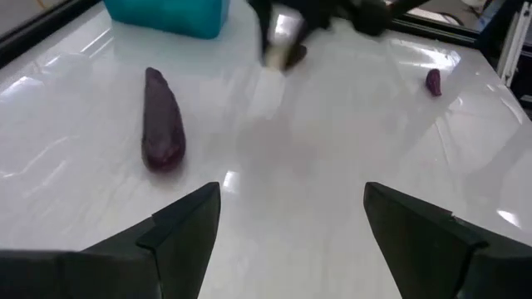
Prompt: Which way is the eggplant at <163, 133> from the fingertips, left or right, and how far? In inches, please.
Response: Left 4.3 inches

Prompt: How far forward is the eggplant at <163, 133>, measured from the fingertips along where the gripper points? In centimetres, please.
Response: 14.6 centimetres

